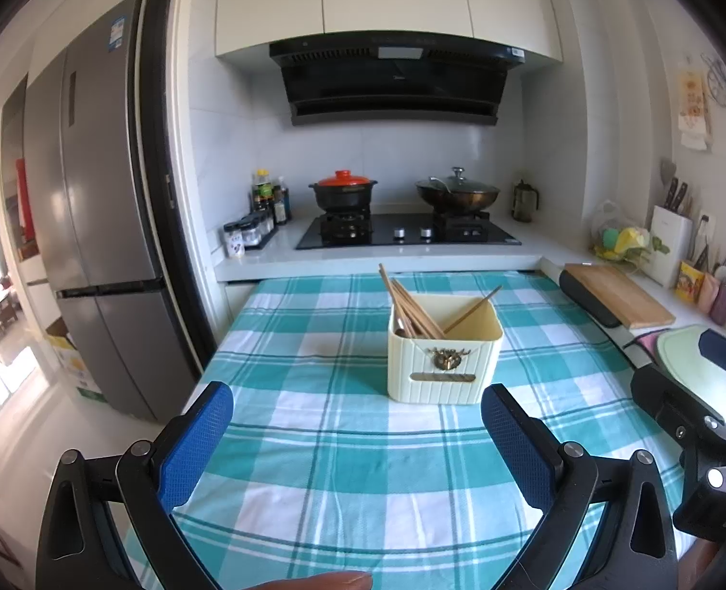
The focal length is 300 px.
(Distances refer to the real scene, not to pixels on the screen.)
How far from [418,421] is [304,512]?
20.6 centimetres

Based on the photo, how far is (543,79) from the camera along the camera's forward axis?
0.827m

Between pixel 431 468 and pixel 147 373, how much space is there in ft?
3.922

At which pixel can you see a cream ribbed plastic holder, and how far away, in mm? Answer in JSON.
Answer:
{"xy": [442, 362], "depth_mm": 385}

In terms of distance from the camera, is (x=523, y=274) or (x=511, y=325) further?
(x=523, y=274)

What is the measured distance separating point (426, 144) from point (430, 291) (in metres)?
0.805

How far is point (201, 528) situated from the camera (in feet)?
0.778

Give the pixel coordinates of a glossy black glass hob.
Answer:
(406, 232)

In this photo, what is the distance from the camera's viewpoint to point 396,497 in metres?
0.295

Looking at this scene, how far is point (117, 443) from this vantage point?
1010 mm

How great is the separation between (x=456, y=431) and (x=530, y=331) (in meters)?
0.325

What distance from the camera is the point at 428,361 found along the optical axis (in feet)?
1.280

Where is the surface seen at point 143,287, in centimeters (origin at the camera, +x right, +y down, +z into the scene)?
(-73.6, -2.8, 80.4)

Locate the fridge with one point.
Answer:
(103, 184)

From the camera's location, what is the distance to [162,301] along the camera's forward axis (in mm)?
817

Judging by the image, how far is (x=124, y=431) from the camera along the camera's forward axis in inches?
42.88

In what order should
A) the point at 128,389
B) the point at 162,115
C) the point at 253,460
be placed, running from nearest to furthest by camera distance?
the point at 253,460 → the point at 162,115 → the point at 128,389

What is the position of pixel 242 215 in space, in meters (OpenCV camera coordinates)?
(-0.470, -0.313, 1.071)

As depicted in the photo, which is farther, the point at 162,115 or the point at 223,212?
the point at 223,212

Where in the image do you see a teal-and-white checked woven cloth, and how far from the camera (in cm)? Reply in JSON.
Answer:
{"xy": [339, 468], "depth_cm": 33.7}

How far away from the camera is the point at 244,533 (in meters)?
0.243
